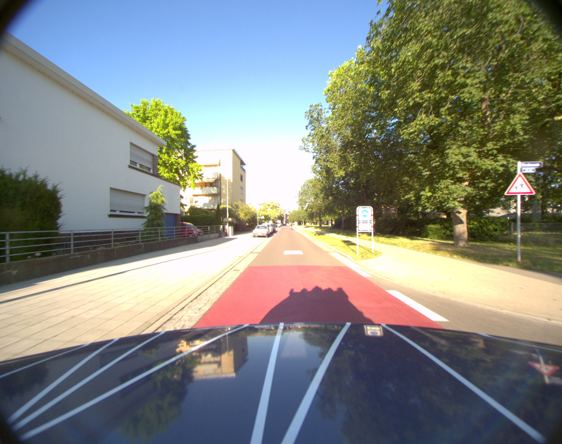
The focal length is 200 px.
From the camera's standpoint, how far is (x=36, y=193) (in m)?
5.60

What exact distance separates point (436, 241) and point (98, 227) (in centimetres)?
1935

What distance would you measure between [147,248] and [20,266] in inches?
162

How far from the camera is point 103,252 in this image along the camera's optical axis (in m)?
7.32

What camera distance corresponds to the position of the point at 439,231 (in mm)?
13728

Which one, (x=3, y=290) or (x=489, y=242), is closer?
(x=3, y=290)

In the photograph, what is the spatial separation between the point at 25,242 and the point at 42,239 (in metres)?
0.37

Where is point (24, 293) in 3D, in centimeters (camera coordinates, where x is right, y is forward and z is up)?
(-589, 451, -158)

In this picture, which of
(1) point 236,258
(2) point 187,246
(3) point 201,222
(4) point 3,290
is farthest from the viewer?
(3) point 201,222

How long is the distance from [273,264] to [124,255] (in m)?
6.05

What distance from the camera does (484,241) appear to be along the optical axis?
11.4 metres

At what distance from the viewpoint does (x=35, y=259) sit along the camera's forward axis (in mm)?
5397

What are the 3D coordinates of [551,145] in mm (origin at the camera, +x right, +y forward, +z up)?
(9243, 6759, 2702)

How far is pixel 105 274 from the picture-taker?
6148mm

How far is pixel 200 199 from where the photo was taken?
122 feet

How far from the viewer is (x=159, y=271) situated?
680 cm

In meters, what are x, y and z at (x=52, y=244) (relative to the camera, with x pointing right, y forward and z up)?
(-7.01, 6.03, -0.60)

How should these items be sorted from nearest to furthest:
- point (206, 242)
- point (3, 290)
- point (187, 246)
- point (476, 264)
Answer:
point (3, 290), point (476, 264), point (187, 246), point (206, 242)

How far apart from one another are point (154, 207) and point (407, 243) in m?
15.8

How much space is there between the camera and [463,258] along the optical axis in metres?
7.80

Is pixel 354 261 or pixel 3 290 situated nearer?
pixel 3 290

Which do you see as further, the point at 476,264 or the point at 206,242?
the point at 206,242

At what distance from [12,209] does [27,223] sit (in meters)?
0.46
